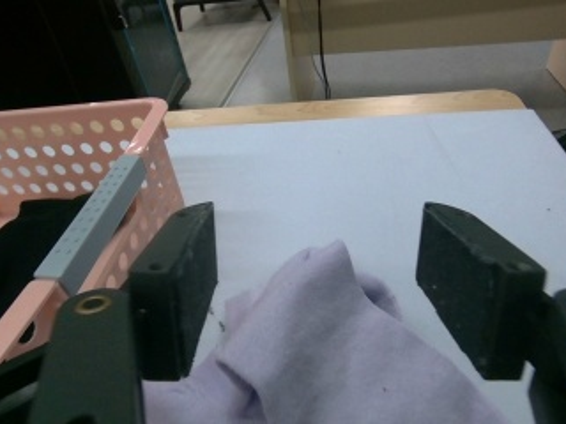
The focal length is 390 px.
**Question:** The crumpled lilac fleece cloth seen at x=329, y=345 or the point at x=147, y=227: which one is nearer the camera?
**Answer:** the crumpled lilac fleece cloth seen at x=329, y=345

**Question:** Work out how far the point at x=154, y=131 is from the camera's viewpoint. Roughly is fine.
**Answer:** 215 millimeters

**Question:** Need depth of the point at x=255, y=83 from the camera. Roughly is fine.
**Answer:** 2177 millimeters

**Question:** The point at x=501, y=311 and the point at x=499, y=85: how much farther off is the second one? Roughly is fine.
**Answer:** 1718 millimeters

